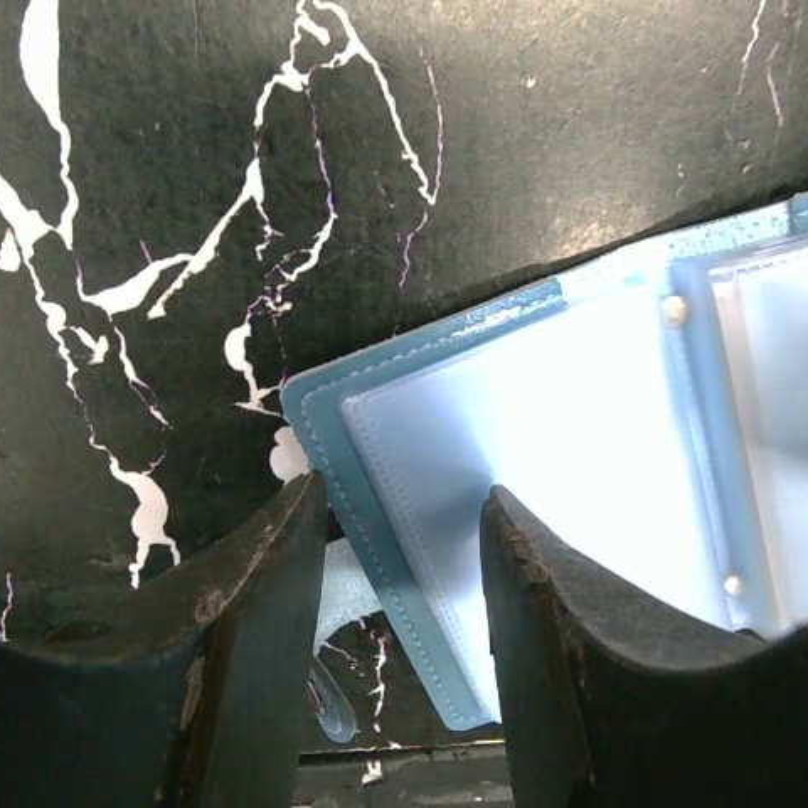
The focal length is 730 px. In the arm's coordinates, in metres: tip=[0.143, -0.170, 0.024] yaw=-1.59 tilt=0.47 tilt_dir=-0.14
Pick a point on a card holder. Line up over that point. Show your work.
Card holder: pixel (736, 394)
Where the gripper would land: (397, 489)
Error right in the picture ≈ 0.069 m
Error up in the picture ≈ 0.021 m
Picture right, in the arm's axes = (cos(yaw), sin(yaw)) = (cos(-1.59), sin(-1.59)) = (-0.019, -1.000)
Picture up, in the arm's axes = (-sin(yaw), cos(yaw)) = (1.000, -0.019)
Move = error right * picture right + error up * picture up = 0.069 * (-0.019, -1.000) + 0.021 * (1.000, -0.019) = (0.020, -0.069) m
Target = tip + move = (0.143, -0.170) + (0.020, -0.069) = (0.163, -0.239) m
Distance to move = sqrt(0.020^2 + (-0.069)^2) = 0.072 m
Lined up before moving (within 0.02 m)? 0.072 >= 0.02, so no
